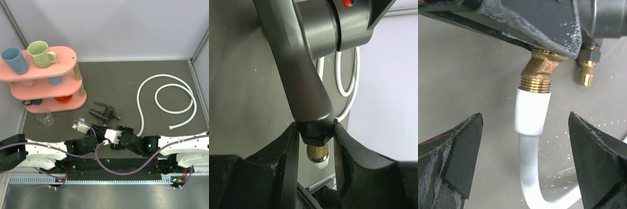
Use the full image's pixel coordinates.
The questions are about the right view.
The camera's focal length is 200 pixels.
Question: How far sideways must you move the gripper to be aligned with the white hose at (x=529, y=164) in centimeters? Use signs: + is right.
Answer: 0.3

